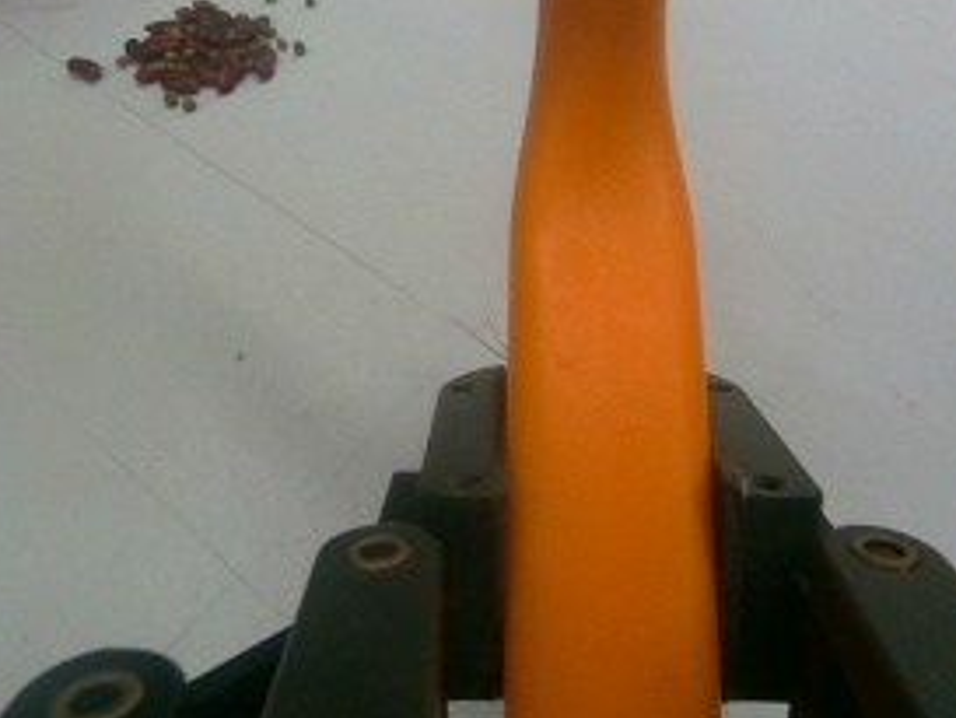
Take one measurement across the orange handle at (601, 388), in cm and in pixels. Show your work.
Real size ≈ 2.3 cm
Opposite edges: (509, 388), (705, 388)
Size in pixels = 705 − 509 = 196 px
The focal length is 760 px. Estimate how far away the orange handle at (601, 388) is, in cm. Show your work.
Depth = focal length × real size ÷ size in pixels = 760 × 2.3 ÷ 196 = 8.9 cm
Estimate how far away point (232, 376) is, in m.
0.23
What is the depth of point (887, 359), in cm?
21.8
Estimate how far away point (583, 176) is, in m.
0.10
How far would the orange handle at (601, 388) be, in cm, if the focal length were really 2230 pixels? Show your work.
Depth = focal length × real size ÷ size in pixels = 2230 × 2.3 ÷ 196 = 26.2 cm
